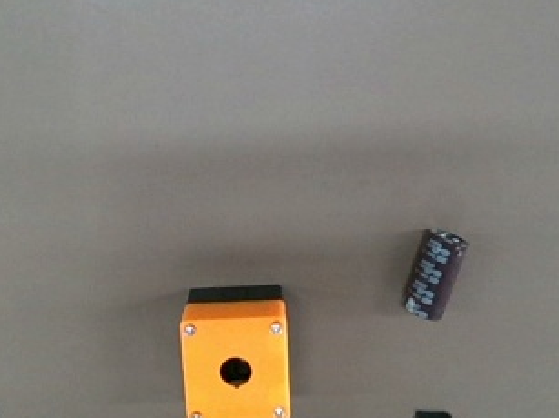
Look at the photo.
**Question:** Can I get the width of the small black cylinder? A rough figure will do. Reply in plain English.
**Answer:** Roughly 3 centimetres.

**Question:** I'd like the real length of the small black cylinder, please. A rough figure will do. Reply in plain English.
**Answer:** About 7 centimetres.

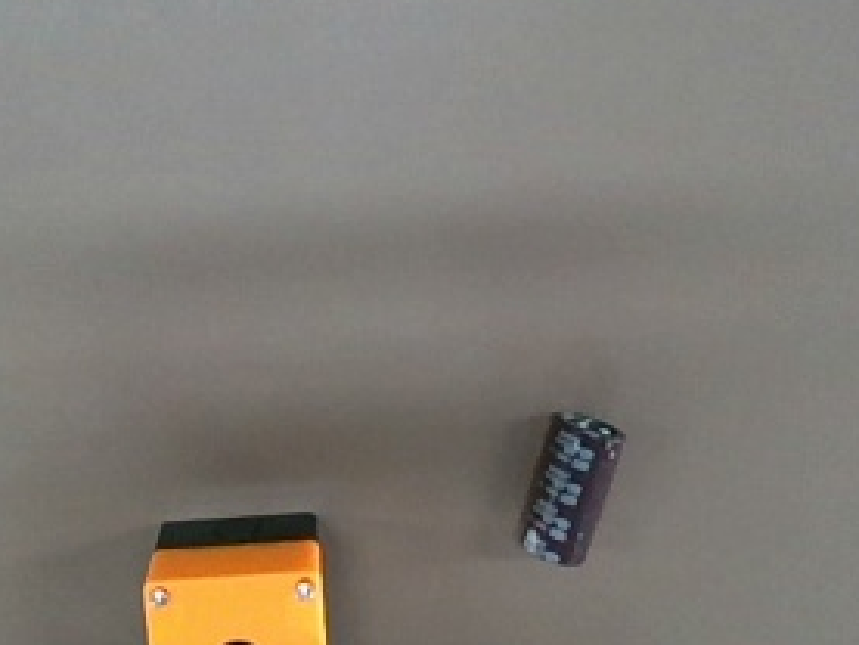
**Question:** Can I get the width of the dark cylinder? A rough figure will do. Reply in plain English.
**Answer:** Roughly 3 centimetres.

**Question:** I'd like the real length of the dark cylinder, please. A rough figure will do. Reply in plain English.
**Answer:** About 7 centimetres.

